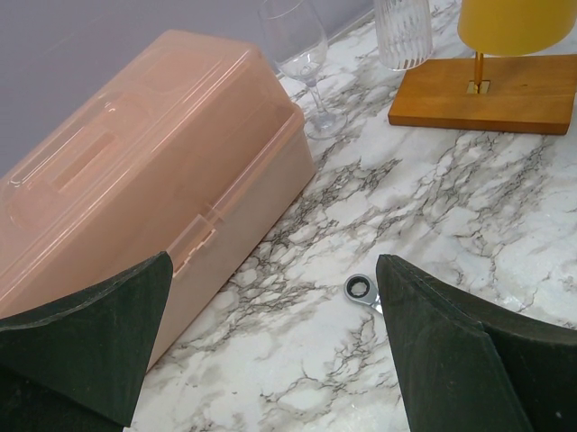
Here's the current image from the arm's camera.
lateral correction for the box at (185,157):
Left
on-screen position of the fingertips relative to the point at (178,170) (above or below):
Below
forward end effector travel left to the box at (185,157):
18.9 cm
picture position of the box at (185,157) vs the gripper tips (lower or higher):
Higher
